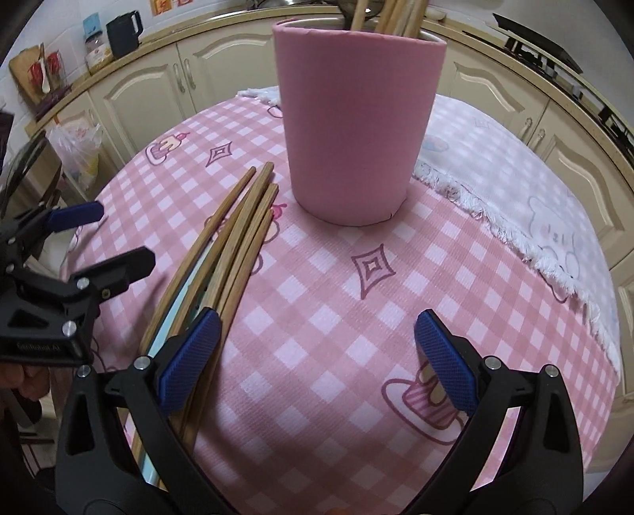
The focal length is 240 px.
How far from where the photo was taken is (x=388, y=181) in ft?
0.40

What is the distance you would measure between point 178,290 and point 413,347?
0.13 m

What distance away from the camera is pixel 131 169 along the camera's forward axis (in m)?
0.19

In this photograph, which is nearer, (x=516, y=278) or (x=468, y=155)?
(x=516, y=278)

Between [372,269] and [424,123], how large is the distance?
0.272 ft

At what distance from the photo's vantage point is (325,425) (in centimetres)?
9.1

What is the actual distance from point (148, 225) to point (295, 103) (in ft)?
0.46

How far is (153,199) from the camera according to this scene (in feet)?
0.54

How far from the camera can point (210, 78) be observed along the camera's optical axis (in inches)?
29.29

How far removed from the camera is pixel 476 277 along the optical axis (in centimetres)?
12.8

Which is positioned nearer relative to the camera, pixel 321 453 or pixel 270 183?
pixel 321 453

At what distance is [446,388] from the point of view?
7.5cm

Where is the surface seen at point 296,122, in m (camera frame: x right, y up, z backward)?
(-0.010, 0.056, -0.103)

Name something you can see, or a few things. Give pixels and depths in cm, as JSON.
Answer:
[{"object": "checked tablecloth", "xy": [337, 297], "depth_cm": 12.5}, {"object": "loose chopsticks", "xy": [234, 246], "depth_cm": 13.6}]

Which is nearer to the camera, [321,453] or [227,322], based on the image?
[321,453]

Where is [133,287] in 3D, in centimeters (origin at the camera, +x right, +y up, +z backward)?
(-12.2, -2.9, -12.5)

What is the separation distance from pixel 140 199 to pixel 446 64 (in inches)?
35.86

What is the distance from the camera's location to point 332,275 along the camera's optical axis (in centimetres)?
13.2
